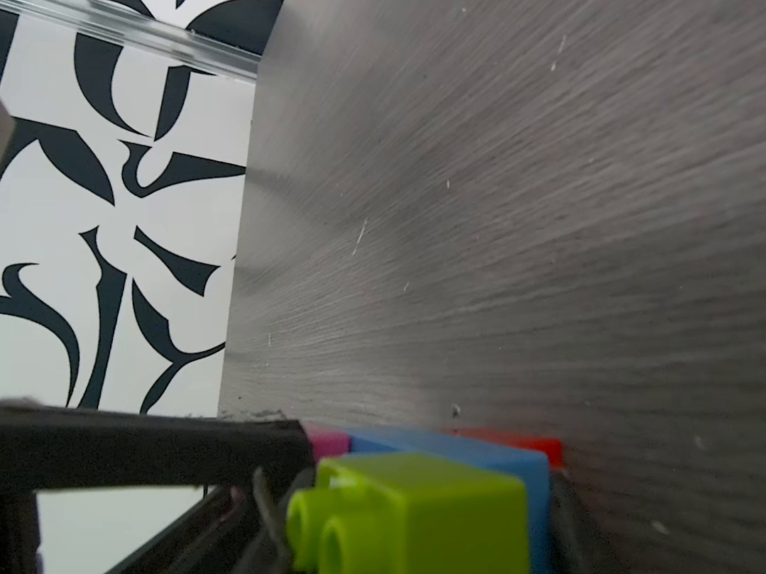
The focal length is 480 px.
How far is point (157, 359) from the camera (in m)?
0.629
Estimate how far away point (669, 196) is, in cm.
9.4
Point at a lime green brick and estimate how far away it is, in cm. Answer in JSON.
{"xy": [405, 530], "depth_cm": 6.1}
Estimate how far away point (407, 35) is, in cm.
23.1
